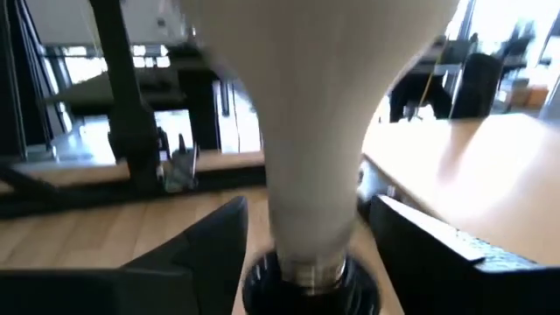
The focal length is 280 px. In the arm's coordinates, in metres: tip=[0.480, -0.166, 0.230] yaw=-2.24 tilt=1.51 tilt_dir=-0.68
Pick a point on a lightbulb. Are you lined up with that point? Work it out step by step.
Lightbulb: at (319, 105)
Going straight down, the gripper lands: below the image
Gap right in the image ≈ -0.001 m
Gap up in the image ≈ -0.010 m (measured parallel to the ground, though from here the point appears above the landing spot)
Image right, in the arm's axes = (cos(yaw), sin(yaw)) = (cos(-2.24), sin(-2.24)) = (-0.620, -0.784)
Image up, in the arm's axes = (-sin(yaw), cos(yaw)) = (0.784, -0.620)
Move = gap right · image right + gap up · image up = -0.001 · (-0.620, -0.784) + (-0.010) · (0.784, -0.620) = (-0.007, 0.007) m
New position = tip + move = (0.480, -0.166) + (-0.007, 0.007) = (0.473, -0.159) m
Distance to move = √((-0.007)² + 0.007²) = 0.010 m
Lined up (within 0.02 m)? 0.010 < 0.02, so yes
